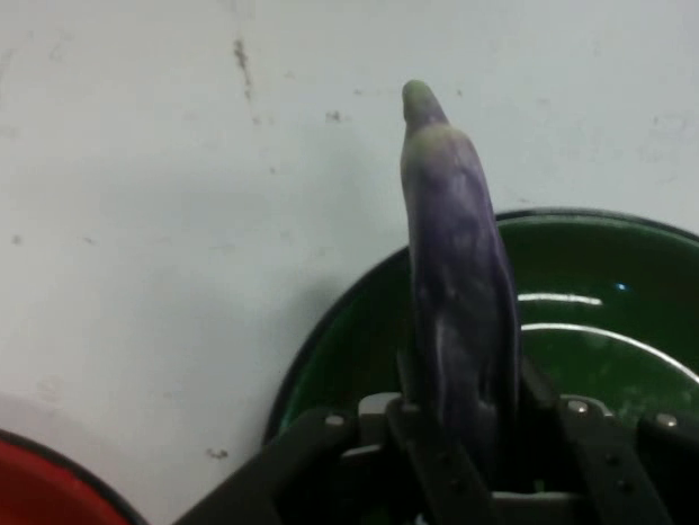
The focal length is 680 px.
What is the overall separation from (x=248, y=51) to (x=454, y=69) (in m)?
0.102

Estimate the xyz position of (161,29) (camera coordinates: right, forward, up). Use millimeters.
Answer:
(-95, 347, 118)

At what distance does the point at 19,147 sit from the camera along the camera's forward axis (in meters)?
0.313

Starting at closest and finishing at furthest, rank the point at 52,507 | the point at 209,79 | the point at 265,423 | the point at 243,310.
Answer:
the point at 52,507 → the point at 265,423 → the point at 243,310 → the point at 209,79

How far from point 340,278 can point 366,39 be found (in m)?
0.135

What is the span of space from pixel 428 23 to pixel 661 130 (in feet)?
0.410

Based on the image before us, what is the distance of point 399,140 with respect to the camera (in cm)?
31.5

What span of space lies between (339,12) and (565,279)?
18.5cm

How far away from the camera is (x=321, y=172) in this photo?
0.306 meters

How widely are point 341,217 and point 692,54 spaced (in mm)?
199

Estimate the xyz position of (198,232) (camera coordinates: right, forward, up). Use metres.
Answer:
(-0.064, 0.291, 0.013)

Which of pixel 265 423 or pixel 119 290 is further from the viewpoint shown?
pixel 119 290

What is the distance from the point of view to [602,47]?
1.124 ft

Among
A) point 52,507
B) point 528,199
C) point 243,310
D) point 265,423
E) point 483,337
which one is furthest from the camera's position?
point 528,199

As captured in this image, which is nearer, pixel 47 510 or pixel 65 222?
pixel 47 510

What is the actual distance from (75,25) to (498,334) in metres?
0.293

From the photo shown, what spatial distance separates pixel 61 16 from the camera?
351mm

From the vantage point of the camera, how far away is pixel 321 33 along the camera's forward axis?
0.347 meters

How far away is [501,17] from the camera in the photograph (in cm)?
35.2

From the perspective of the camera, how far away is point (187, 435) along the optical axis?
251 millimetres

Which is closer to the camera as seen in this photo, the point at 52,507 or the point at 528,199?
the point at 52,507

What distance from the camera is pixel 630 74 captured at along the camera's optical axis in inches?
13.16

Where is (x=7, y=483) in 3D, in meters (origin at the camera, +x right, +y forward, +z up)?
(-0.107, 0.216, -0.069)
